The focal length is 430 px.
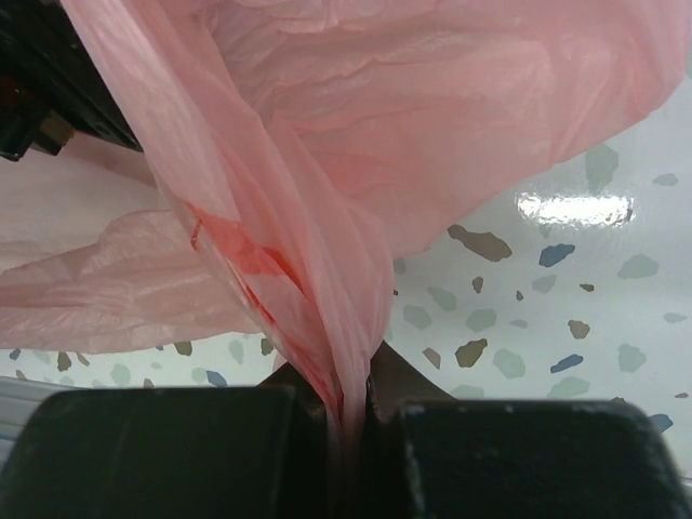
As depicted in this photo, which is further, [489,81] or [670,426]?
[670,426]

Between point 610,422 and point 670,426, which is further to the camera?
point 670,426

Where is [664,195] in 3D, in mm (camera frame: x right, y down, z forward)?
(127, -29, 172)

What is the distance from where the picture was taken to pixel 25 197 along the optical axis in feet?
0.71

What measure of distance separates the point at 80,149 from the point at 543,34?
213 mm

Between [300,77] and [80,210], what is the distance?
0.13 metres

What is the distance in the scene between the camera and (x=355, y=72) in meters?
0.18

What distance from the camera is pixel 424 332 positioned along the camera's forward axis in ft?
0.73

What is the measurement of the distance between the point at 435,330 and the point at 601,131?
0.383ft

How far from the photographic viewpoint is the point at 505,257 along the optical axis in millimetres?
198

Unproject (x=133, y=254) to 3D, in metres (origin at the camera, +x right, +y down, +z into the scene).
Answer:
(-0.114, -0.006, 0.217)

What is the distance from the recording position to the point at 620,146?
170mm

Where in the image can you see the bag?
(324, 314)

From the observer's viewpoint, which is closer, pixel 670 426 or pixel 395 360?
pixel 395 360

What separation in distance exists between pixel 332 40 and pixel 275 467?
18.0cm

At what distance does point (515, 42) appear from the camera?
0.17 metres

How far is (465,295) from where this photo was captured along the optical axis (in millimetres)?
210

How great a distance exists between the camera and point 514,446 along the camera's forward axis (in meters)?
0.03
